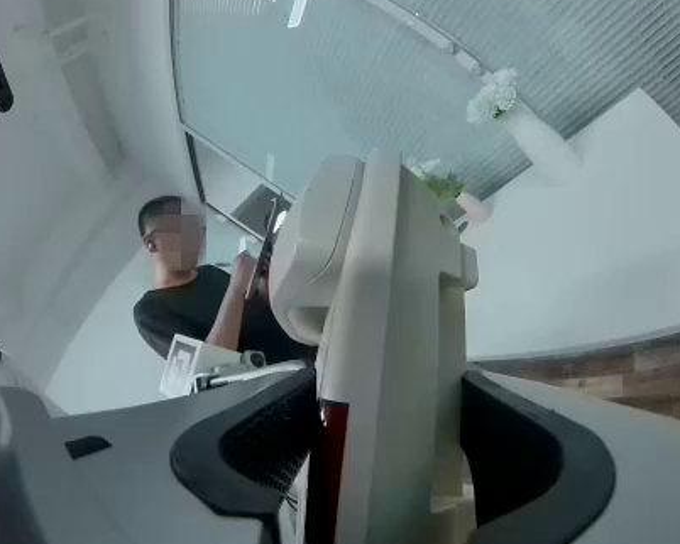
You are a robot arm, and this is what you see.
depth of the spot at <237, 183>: 2.141 m.
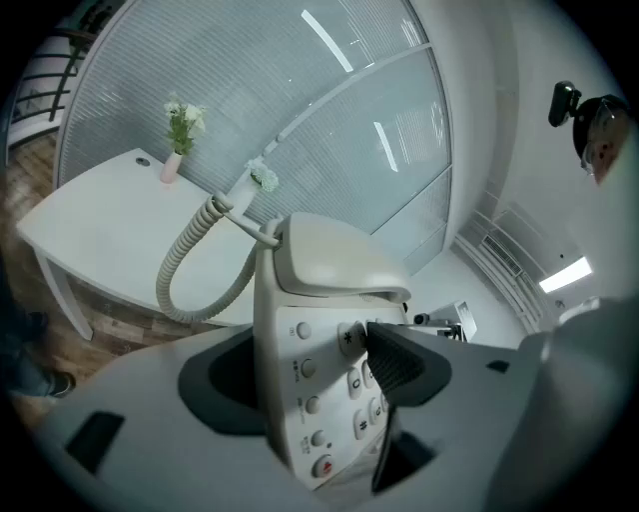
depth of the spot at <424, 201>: 1.332 m.
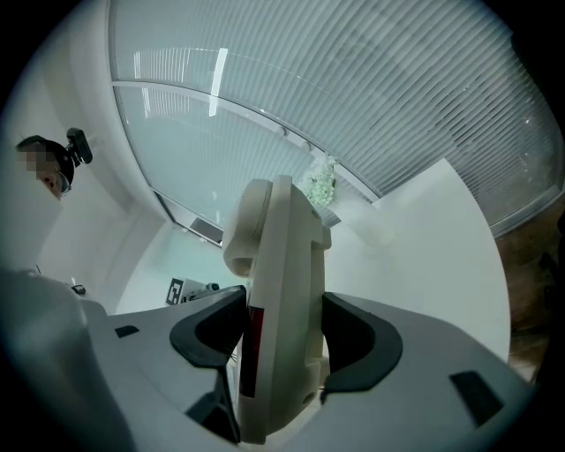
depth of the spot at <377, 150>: 0.341 m.
